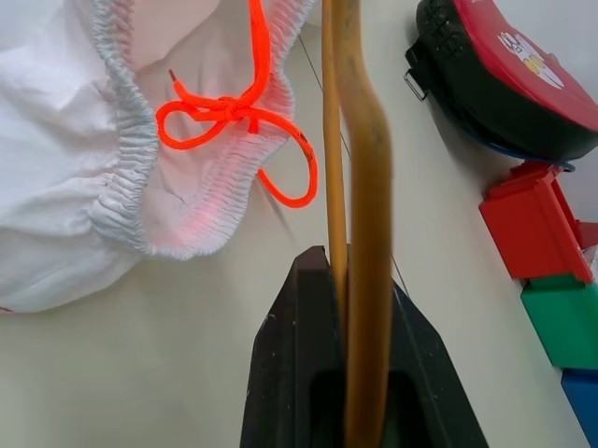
Estimate the distance from the camera to the spot at (52,365).
142 mm.
Could you figure out which of the spot at (563,70) and the spot at (259,368) is farther away?
The spot at (563,70).
quick check: the spot at (165,347) or the spot at (404,90) closer to cam?
The spot at (165,347).
What's the camera depth reading for the spot at (87,314)?
151 mm.
